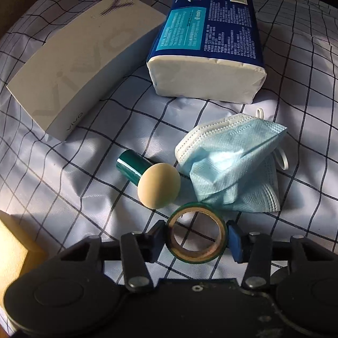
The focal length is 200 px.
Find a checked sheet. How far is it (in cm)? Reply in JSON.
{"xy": [326, 133], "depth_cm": 17.9}
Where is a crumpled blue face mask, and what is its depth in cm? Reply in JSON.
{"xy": [233, 162], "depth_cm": 13.8}
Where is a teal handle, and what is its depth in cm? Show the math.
Position in the image: (134, 166)
Edge pixels: (125, 175), (140, 154)
Size in pixels = sqrt((140 - 125)**2 + (175 - 154)**2) = 26 px
Real size ~ 2.1 cm
Depth = focal length * real size / size in pixels = 200 * 2.1 / 26 = 16.2 cm
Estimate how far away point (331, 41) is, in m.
0.23
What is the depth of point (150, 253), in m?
0.10
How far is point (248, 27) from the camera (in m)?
0.15
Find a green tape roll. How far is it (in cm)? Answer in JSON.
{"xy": [183, 256], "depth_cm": 13.0}
